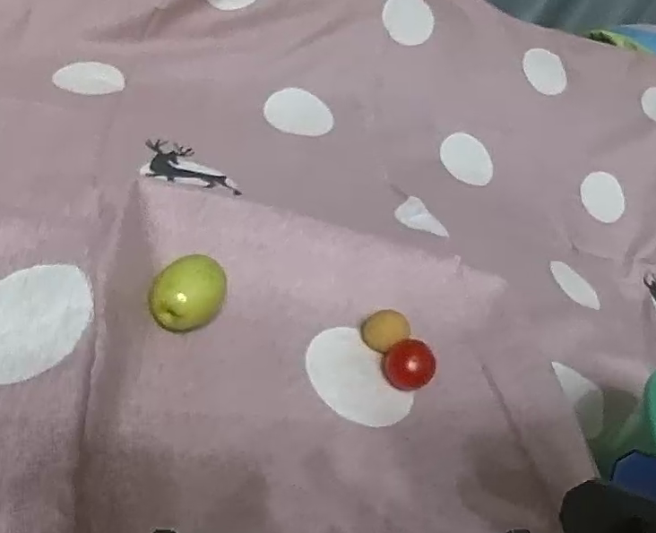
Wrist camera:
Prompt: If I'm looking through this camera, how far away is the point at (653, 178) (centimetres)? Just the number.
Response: 65.7

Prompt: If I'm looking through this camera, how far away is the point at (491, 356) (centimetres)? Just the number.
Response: 35.4

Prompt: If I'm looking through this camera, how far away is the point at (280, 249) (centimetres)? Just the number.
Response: 34.1

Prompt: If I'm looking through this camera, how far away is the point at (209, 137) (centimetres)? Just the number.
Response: 45.1

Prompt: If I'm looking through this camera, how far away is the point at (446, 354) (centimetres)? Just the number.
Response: 35.0

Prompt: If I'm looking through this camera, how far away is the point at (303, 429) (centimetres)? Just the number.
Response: 26.5

